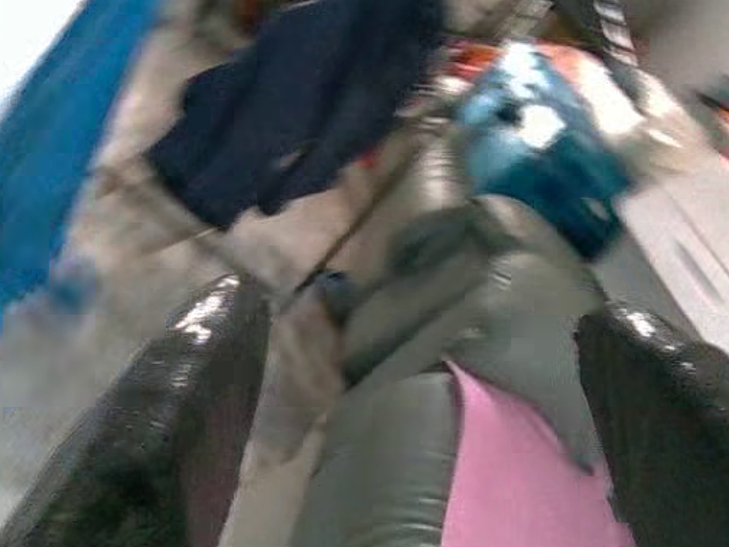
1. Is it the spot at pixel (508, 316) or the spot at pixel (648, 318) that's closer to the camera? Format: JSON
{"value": "spot at pixel (648, 318)"}
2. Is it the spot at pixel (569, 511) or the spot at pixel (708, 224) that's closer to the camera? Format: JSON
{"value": "spot at pixel (569, 511)"}
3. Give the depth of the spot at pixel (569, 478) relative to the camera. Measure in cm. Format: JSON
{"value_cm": 86.2}
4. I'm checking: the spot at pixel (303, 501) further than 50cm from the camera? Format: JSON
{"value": true}
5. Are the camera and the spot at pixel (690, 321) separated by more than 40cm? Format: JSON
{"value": true}
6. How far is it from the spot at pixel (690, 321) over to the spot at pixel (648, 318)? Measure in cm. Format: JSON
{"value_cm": 92.2}
